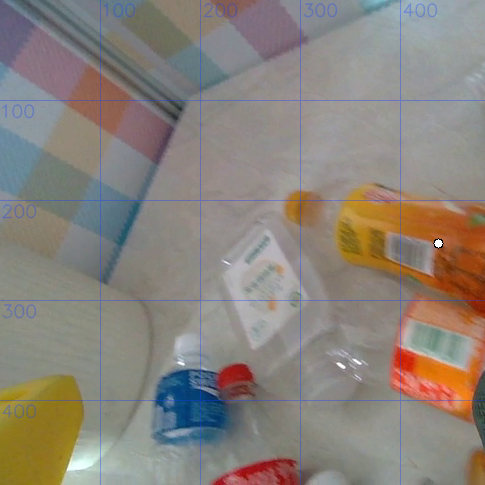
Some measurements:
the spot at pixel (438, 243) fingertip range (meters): 0.164
